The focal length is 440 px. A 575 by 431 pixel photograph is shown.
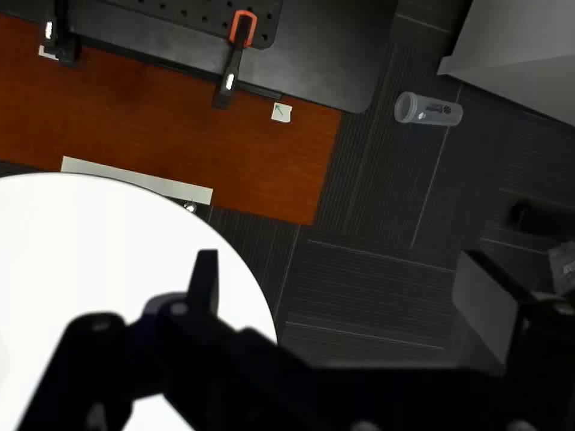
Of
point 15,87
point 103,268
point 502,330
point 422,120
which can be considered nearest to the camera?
point 502,330

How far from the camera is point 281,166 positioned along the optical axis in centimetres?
135.6

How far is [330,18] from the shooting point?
67.8cm

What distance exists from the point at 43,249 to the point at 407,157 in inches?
48.29

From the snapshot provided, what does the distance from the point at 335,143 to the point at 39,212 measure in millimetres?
1034

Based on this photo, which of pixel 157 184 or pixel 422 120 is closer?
pixel 157 184

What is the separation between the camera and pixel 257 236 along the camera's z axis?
1.422 m

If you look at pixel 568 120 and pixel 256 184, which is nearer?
pixel 256 184

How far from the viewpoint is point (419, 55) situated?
1.462 meters

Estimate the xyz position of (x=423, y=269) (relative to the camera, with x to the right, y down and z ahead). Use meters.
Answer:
(0.482, 0.193, 1.610)

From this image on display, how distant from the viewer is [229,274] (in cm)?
62.5

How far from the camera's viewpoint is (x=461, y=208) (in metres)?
1.605

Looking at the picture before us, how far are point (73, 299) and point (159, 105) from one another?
771mm

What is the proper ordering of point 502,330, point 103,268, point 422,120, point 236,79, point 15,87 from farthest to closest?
point 422,120 → point 15,87 → point 236,79 → point 103,268 → point 502,330

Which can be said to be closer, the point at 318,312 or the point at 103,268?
the point at 103,268

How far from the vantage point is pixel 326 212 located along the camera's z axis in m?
1.470

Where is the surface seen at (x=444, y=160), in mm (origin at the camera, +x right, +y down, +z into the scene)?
(534, -188, 1552)

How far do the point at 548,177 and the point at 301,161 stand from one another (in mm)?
951

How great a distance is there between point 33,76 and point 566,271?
76.42 inches

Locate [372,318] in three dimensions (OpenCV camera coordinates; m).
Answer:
(0.301, 0.368, 1.592)

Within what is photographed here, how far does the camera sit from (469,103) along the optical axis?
153.8cm

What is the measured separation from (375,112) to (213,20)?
905 millimetres

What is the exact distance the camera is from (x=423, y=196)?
1.556 m
